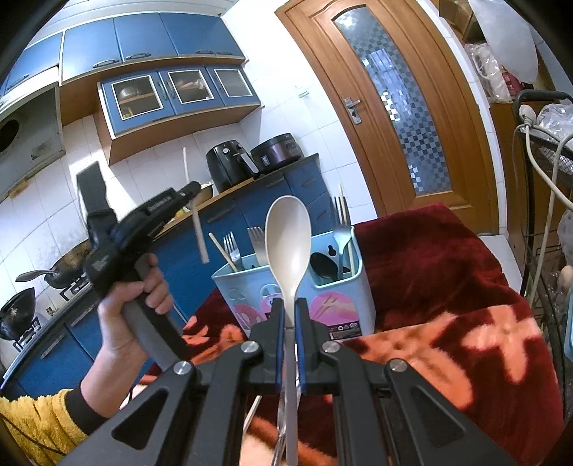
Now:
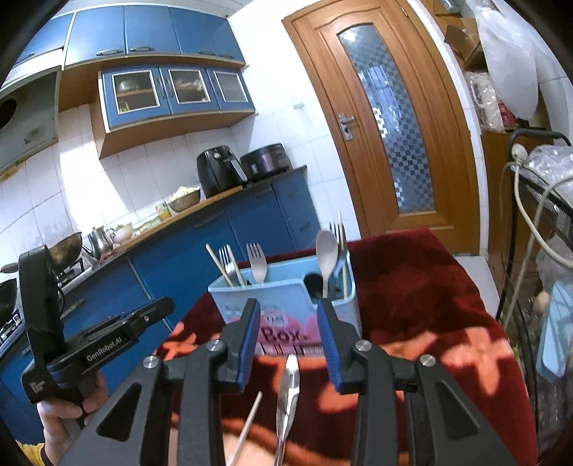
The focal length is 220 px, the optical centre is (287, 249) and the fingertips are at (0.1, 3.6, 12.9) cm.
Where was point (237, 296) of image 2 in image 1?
[240, 281]
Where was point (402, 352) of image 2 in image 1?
[418, 335]
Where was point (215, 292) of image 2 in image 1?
[218, 279]
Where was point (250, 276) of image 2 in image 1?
[254, 260]
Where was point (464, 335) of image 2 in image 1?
[487, 314]
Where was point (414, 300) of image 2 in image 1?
[431, 277]
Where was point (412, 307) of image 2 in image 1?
[429, 284]
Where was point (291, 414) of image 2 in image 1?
[292, 406]
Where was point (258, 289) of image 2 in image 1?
[261, 272]
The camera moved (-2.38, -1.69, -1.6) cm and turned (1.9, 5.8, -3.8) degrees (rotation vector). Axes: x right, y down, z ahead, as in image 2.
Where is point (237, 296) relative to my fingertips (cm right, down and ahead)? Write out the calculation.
Match in image 1: (240, 281)
Lens distortion: small
With the camera's turn undone = (240, 281) rotated by (-1.9, -5.8, 3.8) degrees = (213, 285)
Parallax in x = 213 − 237 = -24 px
Pixels from centre = 213 − 287 = -74 px
Depth = (focal length × move right − pixels from centre × move ahead) / parallax = (220 × (-2.38) − (-74) × (-1.6)) / (-24) = (-523.6 − 118.4) / (-24) = -642 / (-24) = 26.8 cm
Right of the camera ≈ -6.3 cm
Down from the camera ≈ 5.9 cm
From the fingertips = (right, down, depth) − fingertips = (-6.3, 5.9, 26.8) − (0.1, 3.6, 12.9) = (-6.4, 2.3, 13.9) cm
Would the fingertips close on that exact spot? no
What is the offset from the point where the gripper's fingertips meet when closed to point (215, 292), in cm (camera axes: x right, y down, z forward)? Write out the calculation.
Match in image 1: (218, 279)
Lens distortion: small
With the camera's turn undone = (218, 279) rotated by (-1.9, -5.8, 3.8) degrees = (190, 282)
Parallax in x = 190 − 215 = -25 px
Pixels from centre = 190 − 287 = -97 px
Depth = (focal length × move right − pixels from centre × move ahead) / parallax = (220 × (-2.38) − (-97) × (-1.6)) / (-25) = (-523.6 − 155.2) / (-25) = -678.8 / (-25) = 27.2 cm
Right of the camera ≈ -9.3 cm
Down from the camera ≈ 5.7 cm
From the fingertips = (right, down, depth) − fingertips = (-9.3, 5.7, 27.2) − (0.1, 3.6, 12.9) = (-9.4, 2.1, 14.3) cm
Would the fingertips close on that exact spot? no
